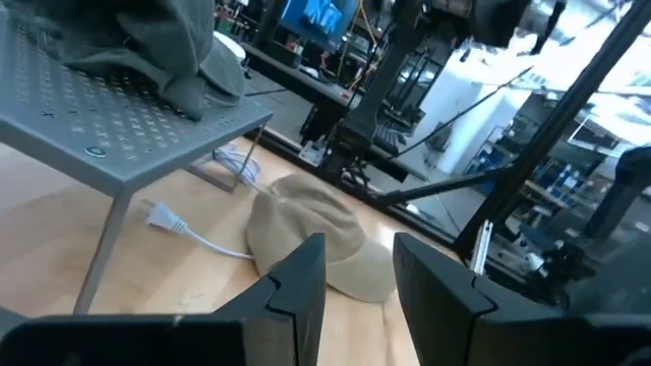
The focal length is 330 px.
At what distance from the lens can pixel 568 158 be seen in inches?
156.97

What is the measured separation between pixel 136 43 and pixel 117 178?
161 millimetres

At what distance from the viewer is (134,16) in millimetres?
262

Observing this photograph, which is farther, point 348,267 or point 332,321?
point 348,267

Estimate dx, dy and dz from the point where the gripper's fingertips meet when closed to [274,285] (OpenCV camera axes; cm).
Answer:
(-2.2, 0.2, -4.0)

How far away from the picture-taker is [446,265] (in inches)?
3.12

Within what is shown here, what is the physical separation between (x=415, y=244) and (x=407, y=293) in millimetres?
14

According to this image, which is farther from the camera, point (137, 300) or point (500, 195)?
point (500, 195)

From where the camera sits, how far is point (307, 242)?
0.319 ft

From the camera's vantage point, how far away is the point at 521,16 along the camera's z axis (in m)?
0.309

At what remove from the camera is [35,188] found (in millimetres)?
310

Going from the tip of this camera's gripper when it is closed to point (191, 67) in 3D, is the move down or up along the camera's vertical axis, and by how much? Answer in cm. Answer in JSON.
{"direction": "up", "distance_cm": 12.0}

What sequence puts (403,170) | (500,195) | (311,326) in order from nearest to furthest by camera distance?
(311,326)
(500,195)
(403,170)

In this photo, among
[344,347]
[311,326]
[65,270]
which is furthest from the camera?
[344,347]

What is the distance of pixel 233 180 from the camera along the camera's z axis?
52.0cm

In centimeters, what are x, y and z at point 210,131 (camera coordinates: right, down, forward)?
(-10.0, -4.6, 27.7)

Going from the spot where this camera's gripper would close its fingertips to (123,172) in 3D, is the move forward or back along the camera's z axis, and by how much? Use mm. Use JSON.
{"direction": "forward", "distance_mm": 58}

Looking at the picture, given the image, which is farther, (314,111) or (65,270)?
(314,111)

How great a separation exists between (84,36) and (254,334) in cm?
32.5

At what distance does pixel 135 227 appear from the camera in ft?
1.089

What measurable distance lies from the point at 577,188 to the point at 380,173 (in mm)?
4025

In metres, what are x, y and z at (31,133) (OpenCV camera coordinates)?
(-0.140, -0.025, 0.154)

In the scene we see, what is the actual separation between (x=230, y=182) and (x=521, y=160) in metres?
0.642

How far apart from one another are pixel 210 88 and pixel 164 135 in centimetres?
11.7

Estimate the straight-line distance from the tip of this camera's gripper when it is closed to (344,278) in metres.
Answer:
0.315

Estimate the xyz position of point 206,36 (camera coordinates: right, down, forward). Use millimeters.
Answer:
(-109, -135, 293)

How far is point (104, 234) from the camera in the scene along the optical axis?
0.578 feet
